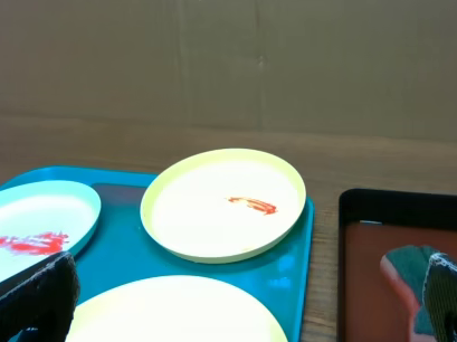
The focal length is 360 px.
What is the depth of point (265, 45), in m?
0.61
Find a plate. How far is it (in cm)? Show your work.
Pixel: (224, 201)
Edge pixels: (144, 225), (304, 185)
Span in the image = sqrt((304 - 144)^2 + (225 - 185)^2) = 165 px
Actual span ≈ 18.3 cm
Depth = focal length * actual span / span in the image = 360 * 18.3 / 165 = 39.9 cm
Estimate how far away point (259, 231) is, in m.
0.38
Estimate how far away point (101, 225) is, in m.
0.42
